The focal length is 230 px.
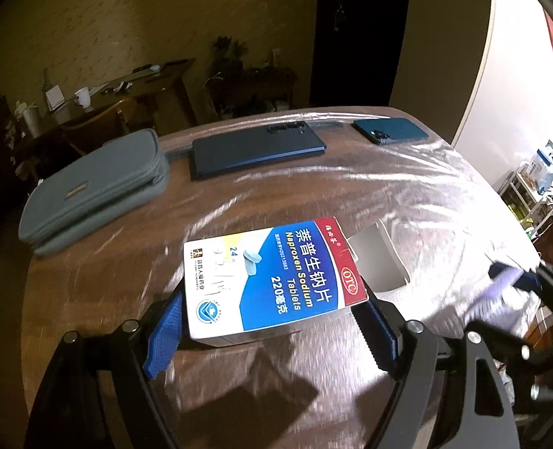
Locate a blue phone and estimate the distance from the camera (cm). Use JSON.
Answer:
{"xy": [390, 130], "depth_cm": 31.8}

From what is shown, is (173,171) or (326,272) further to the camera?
(173,171)

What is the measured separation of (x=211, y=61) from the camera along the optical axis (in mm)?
1304

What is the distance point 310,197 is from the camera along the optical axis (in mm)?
225

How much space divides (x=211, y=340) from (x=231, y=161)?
0.632ft

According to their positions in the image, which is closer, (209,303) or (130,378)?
(130,378)

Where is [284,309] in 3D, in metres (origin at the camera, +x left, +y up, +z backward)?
(-0.003, -0.033, -0.086)

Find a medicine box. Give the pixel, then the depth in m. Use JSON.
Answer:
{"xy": [270, 282], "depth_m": 0.093}

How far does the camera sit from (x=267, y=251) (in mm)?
100

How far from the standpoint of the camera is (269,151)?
250mm

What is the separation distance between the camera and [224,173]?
0.240 metres

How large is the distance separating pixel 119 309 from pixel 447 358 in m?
0.211

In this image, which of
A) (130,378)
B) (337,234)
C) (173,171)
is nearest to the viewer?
(130,378)

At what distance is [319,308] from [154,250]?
15.7 cm

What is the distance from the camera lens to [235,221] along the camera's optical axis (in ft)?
0.671

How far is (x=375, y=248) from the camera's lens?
0.129 meters

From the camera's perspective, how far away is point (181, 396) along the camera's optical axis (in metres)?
0.112

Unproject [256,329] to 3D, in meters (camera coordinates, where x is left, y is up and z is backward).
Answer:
(0.007, -0.040, -0.082)

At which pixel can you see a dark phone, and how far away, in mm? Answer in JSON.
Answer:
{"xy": [255, 151], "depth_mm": 250}

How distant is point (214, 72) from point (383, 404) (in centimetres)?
178.4

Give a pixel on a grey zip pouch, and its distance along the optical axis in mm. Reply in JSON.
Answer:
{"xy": [94, 192], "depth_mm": 174}
